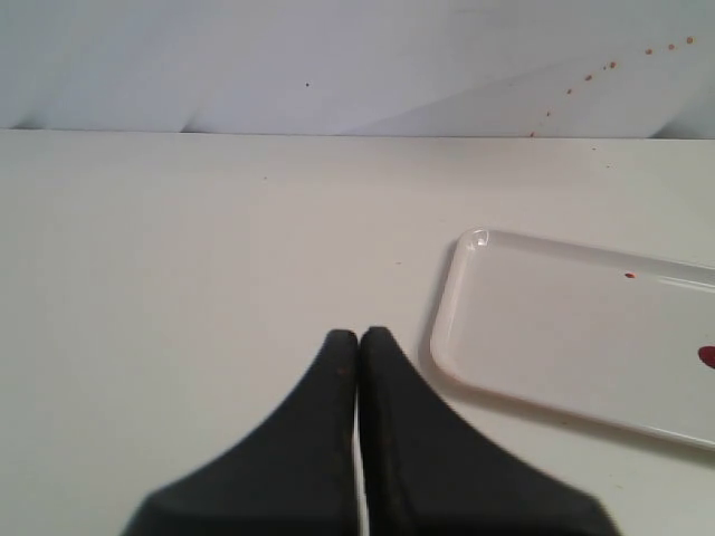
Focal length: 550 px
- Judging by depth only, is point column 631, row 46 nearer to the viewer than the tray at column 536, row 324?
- No
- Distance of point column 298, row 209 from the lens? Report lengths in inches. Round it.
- 21 in
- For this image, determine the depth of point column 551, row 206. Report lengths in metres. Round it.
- 0.55 m
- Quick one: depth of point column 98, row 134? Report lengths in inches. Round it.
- 26 in
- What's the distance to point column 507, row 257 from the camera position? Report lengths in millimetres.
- 467 mm
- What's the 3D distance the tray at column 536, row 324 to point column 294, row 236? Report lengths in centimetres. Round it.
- 22 cm
